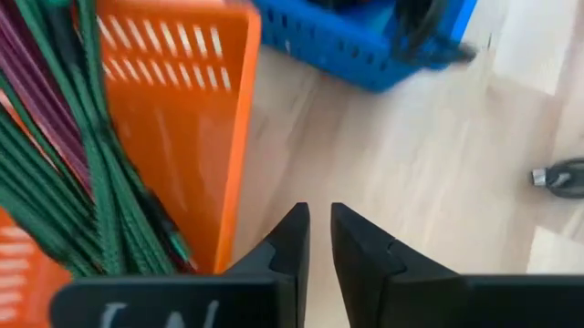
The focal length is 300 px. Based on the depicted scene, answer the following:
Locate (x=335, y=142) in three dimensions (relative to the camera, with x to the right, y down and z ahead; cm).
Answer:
(2.3, -1.3, 16.3)

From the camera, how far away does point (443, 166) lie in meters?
0.164

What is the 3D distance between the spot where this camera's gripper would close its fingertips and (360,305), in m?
0.040

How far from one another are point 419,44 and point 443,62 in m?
0.012

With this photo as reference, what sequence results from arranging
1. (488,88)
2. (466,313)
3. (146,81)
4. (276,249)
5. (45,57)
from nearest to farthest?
(466,313)
(276,249)
(45,57)
(146,81)
(488,88)

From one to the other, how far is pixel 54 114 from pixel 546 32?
0.873 ft

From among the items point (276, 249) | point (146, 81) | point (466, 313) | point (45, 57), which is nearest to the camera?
point (466, 313)

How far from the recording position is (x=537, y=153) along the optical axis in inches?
6.63

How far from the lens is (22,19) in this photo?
95mm

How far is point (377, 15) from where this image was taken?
17.7 cm

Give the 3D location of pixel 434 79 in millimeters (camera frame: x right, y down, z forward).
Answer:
(83, -52, 174)

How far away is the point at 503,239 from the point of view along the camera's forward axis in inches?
6.20

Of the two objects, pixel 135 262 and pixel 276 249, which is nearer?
pixel 276 249

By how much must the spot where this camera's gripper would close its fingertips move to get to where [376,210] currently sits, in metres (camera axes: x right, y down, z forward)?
(0.034, 0.004, 0.047)

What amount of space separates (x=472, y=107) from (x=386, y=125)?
54mm

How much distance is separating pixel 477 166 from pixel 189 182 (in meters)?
0.158

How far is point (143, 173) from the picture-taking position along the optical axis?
15.0cm

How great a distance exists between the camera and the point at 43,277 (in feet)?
0.451

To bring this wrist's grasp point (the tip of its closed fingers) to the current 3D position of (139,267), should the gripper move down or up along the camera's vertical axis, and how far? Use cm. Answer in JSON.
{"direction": "down", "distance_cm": 1.9}

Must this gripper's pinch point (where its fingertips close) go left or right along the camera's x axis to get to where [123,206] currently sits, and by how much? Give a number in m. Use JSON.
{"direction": "left", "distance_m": 0.074}

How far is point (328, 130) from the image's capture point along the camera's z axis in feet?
0.539

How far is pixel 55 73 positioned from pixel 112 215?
5.2 centimetres

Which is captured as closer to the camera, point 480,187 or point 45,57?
point 45,57

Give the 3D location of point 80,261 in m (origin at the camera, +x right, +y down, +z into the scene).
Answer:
(-0.082, 0.036, 0.112)

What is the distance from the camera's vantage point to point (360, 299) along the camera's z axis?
0.072 meters

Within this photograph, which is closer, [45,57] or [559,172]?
[45,57]

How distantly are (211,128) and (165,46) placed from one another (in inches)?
1.76
